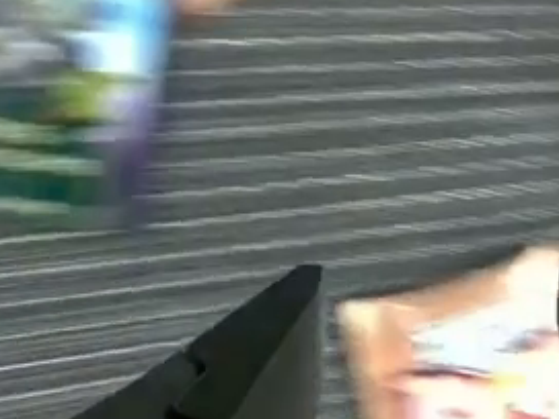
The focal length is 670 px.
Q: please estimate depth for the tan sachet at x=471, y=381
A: 18.1 centimeters
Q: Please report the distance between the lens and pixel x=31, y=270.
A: 16.3 centimeters
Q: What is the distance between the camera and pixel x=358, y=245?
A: 17.4 centimeters
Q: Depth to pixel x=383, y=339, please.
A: 17.6 centimeters
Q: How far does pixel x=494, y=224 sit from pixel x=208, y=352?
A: 12.3 centimeters
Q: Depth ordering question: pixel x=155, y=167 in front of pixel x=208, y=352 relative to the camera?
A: No
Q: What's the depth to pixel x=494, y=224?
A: 18.0 centimeters
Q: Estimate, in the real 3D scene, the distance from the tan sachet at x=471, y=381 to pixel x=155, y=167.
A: 10.1 centimeters
